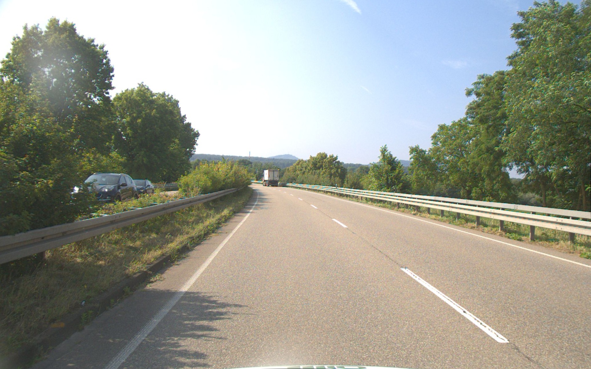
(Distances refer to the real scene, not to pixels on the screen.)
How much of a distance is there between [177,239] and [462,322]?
6.90 m

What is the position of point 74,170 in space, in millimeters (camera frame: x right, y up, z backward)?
(-2791, 134, -6133)

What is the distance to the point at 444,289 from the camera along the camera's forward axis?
283 inches

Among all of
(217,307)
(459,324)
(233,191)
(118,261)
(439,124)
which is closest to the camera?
(459,324)

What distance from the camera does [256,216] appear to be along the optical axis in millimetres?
21311

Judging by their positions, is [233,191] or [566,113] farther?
[233,191]

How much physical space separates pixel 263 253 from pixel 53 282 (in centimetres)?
512

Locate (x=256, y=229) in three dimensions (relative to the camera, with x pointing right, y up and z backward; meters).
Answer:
(-1.39, -1.45, -15.79)

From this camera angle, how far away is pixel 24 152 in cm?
598

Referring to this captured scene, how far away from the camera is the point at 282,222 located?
1850cm

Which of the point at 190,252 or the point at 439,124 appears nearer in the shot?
the point at 190,252

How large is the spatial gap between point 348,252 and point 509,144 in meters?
18.9

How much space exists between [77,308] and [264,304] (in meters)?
2.18

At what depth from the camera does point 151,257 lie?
8515mm

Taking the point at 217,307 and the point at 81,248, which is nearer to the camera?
the point at 217,307

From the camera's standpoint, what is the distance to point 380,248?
37.7ft

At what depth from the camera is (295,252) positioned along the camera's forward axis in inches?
425

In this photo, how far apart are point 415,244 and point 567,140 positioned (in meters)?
19.7

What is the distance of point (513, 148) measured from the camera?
26536 millimetres

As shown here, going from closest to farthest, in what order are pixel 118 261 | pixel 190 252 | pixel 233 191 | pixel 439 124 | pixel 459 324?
pixel 459 324 < pixel 118 261 < pixel 190 252 < pixel 233 191 < pixel 439 124

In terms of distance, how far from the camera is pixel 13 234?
16.3 feet

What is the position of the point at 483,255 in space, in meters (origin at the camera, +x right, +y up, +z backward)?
(3.90, -1.51, -10.58)

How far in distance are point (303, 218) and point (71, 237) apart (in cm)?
1359
